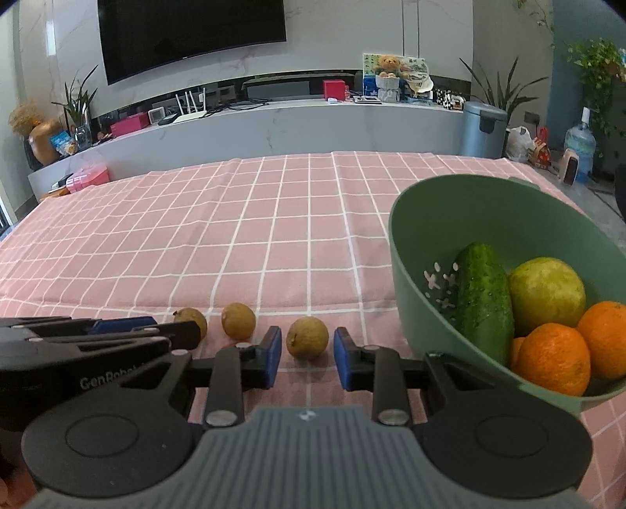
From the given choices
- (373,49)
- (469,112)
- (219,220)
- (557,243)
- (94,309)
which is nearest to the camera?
(557,243)

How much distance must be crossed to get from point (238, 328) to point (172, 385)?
12.2cm

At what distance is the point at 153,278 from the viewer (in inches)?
9.95

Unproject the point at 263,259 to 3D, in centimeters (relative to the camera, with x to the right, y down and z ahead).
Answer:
(-4.1, -0.4, 26.4)

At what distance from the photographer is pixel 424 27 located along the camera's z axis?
123.2 centimetres

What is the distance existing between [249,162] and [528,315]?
0.447 m

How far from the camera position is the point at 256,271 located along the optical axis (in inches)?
9.90

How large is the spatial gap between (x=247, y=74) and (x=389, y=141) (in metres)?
0.943

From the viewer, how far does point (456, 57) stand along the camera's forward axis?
133.4cm

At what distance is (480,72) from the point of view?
1.374 metres

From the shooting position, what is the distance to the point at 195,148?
1538 millimetres

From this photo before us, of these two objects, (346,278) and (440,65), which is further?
(440,65)

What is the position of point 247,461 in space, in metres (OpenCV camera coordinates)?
(-0.011, 0.034, 0.041)

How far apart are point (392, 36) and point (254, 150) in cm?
110.1

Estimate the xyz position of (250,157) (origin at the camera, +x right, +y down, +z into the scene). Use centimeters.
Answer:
(-33.6, -61.6, 158.9)

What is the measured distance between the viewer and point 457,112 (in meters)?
1.361

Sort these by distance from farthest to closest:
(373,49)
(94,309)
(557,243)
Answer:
(373,49) > (94,309) > (557,243)

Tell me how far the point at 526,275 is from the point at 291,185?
30.5 centimetres

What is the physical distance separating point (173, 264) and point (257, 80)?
5.576ft

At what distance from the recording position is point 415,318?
12.2 cm

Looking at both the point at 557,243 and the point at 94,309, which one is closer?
the point at 557,243

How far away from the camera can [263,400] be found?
0.531 ft

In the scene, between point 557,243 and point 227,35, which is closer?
point 557,243
